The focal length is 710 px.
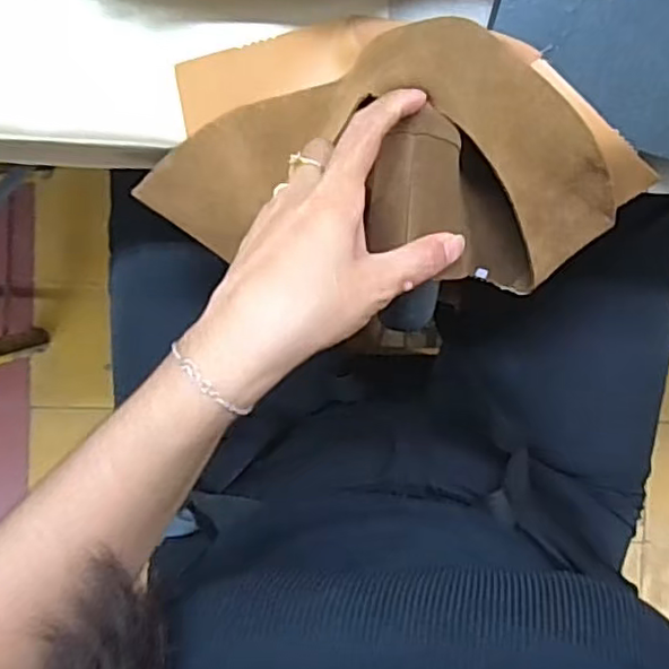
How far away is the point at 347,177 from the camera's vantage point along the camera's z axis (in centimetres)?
31.0

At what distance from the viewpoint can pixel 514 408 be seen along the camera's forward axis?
0.552m

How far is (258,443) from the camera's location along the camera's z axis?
503mm

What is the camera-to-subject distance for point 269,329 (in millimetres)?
291

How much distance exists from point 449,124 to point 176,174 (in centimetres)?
15.9

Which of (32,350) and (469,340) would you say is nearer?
(469,340)

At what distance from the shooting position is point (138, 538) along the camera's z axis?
0.312 metres

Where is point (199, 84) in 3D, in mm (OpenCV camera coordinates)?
(-76, -146, 393)

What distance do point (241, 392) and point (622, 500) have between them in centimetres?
41.2

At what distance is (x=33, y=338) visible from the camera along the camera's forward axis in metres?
1.145

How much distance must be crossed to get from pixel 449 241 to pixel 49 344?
38.73 inches

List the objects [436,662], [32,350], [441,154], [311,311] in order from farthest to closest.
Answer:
[32,350] → [441,154] → [311,311] → [436,662]

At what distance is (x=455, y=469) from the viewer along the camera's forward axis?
45.0 cm

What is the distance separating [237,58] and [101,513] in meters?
0.243

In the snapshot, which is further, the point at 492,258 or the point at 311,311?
the point at 492,258

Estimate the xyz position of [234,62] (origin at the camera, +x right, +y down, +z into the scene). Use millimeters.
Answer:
(-56, -158, 388)

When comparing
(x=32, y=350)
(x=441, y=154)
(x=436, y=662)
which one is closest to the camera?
(x=436, y=662)

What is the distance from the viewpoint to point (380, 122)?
312 millimetres

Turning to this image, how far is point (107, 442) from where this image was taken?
0.309m

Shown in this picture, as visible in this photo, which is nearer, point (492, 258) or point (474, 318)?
point (492, 258)

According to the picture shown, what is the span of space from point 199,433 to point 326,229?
0.096m

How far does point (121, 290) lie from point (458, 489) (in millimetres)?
306

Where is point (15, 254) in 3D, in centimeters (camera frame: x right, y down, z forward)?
(-48.7, -13.8, 113.5)
